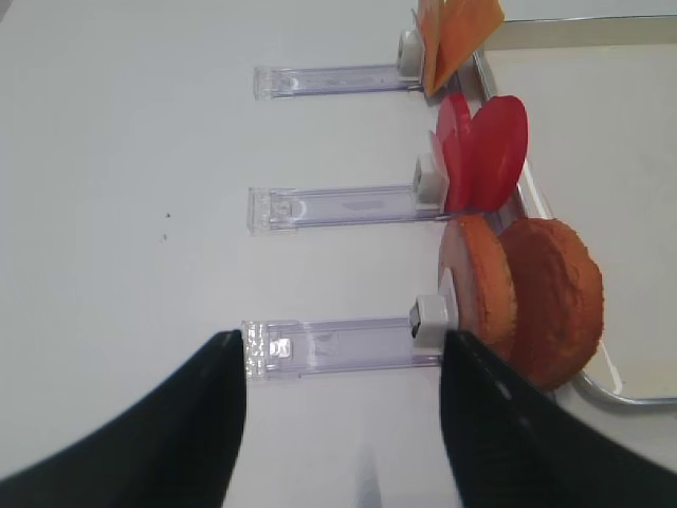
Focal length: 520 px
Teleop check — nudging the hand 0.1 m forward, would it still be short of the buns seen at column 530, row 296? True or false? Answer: True.
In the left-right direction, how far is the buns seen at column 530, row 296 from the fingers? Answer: Maybe 0.103 m right.
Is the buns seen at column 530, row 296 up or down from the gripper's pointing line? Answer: Move down.
